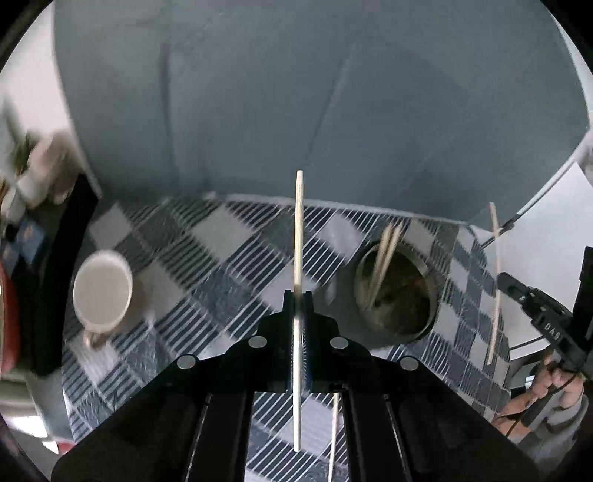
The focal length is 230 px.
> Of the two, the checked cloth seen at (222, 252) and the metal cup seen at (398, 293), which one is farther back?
The checked cloth
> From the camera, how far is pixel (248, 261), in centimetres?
35.2 centimetres
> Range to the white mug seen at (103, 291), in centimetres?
22.6 centimetres
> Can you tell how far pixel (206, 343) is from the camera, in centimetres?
27.5 centimetres
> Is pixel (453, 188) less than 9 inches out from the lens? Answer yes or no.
No
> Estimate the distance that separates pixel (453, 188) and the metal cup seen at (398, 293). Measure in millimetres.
340 millimetres
